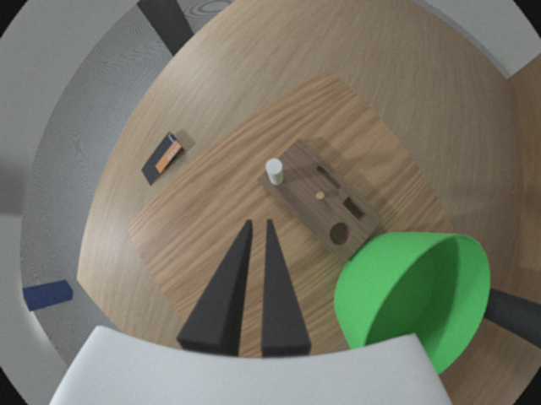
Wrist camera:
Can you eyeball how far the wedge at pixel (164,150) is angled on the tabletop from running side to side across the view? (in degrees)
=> 42°
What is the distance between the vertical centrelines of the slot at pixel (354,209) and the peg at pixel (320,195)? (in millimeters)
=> 55mm
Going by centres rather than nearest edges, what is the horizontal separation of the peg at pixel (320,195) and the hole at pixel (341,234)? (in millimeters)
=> 61mm
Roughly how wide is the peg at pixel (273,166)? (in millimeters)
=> 18mm
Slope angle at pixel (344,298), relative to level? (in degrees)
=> 89°
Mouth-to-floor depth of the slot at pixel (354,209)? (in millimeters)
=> 17mm
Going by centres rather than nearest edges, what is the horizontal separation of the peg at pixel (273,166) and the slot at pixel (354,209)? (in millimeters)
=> 119mm
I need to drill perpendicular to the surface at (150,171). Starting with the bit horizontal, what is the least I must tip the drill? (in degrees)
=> 81°
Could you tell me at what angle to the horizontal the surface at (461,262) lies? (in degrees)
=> 89°
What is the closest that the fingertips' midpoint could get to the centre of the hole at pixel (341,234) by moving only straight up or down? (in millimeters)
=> 98mm
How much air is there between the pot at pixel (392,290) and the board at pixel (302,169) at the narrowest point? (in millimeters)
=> 6mm
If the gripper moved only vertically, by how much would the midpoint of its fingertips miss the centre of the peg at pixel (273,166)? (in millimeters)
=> 63mm
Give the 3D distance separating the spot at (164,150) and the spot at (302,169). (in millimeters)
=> 236mm
